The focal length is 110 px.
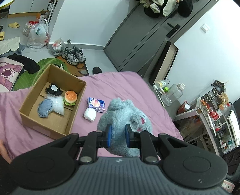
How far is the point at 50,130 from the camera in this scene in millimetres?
236

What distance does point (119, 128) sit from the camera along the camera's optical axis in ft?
0.465

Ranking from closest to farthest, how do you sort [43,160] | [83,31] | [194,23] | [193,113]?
[43,160] < [193,113] < [194,23] < [83,31]

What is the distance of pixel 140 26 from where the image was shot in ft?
3.831

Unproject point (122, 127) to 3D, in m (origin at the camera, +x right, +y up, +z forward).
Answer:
(0.004, -0.035, 0.143)

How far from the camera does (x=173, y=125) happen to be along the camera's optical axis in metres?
0.672

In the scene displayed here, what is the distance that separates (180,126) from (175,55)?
72.5 centimetres

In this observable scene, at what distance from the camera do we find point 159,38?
1064 millimetres

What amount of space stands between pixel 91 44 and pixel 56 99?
1.353 m

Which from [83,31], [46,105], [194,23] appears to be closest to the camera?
[46,105]

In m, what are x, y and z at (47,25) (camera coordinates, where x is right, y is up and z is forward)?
(-0.812, 0.842, 0.856)

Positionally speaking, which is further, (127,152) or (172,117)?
(172,117)

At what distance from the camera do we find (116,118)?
14.7 cm

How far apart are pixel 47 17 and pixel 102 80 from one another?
1.304 m

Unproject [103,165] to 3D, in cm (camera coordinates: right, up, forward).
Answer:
(-0.9, -3.7, 5.5)

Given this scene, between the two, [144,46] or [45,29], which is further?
[144,46]

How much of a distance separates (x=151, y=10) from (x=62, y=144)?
1.366m

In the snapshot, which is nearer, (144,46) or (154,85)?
(154,85)

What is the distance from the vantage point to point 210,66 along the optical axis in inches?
30.69

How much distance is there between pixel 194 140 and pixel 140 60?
109.8cm

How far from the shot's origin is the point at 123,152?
0.142 metres

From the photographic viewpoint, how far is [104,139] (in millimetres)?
99

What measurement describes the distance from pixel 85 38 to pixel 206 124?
5.170 ft
